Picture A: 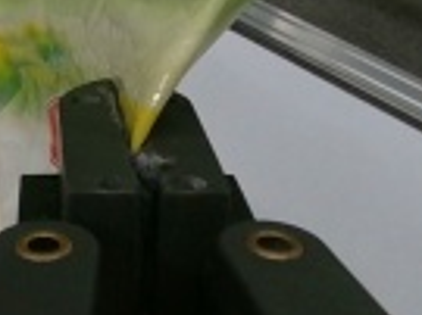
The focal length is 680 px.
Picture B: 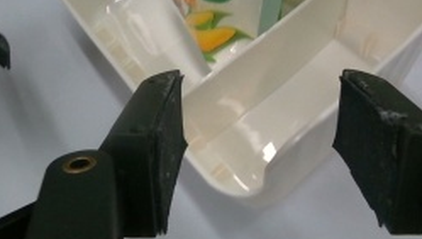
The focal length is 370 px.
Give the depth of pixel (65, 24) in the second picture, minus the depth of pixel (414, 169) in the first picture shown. -10.4 cm.
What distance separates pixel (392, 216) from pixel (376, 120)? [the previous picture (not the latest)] 6.8 cm.
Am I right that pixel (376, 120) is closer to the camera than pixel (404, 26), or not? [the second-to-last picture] Yes.
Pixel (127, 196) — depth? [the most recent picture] 7.7 cm.
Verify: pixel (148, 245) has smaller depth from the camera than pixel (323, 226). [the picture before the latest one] Yes.
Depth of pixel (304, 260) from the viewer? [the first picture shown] 7.4 cm.
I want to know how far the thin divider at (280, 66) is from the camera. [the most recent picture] 22.0 cm.
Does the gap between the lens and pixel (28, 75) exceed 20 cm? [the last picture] Yes.
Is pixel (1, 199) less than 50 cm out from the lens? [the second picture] Yes.
